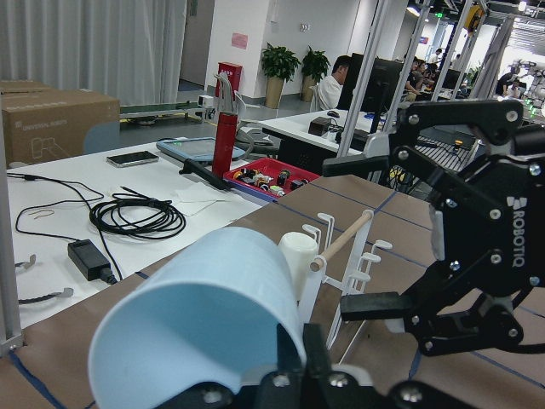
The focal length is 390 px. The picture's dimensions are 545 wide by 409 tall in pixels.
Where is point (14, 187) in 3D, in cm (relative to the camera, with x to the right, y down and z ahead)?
(-68.9, -4.8, 104.1)

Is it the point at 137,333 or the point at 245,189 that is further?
the point at 245,189

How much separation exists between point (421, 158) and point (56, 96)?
3.240 m

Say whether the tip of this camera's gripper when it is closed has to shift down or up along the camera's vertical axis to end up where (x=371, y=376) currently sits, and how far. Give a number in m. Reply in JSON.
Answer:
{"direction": "down", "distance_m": 0.198}

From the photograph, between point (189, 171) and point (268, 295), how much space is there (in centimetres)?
126.2

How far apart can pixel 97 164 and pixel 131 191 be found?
0.227 m

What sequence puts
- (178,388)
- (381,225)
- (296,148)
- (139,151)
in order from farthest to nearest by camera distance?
(296,148)
(139,151)
(381,225)
(178,388)

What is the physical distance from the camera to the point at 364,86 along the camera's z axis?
131.8 cm

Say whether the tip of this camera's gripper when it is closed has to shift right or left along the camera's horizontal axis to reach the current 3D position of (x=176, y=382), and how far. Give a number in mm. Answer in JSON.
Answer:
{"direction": "left", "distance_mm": 52}

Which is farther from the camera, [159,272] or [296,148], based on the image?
[296,148]

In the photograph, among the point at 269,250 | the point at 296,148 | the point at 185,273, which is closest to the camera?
the point at 185,273

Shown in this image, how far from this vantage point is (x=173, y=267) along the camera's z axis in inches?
5.76

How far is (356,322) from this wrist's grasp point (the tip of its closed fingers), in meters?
0.573

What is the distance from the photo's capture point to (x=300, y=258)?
569 mm

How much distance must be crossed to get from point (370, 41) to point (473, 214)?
3.972ft

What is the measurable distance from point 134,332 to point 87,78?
13.599ft

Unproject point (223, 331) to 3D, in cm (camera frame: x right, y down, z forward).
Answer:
(-2.4, 5.9, 18.6)

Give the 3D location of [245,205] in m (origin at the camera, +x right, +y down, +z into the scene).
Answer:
(-0.090, -0.001, 1.224)

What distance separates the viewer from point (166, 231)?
99.6cm

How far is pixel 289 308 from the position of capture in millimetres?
143

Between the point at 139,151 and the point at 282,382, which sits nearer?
the point at 282,382

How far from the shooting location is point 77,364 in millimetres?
510

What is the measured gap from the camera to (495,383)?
0.632m

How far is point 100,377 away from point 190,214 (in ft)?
3.230

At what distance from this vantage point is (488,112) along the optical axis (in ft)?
0.644

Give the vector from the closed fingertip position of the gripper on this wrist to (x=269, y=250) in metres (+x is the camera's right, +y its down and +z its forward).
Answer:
(-0.015, -0.038, 0.019)

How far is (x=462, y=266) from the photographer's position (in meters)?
0.216
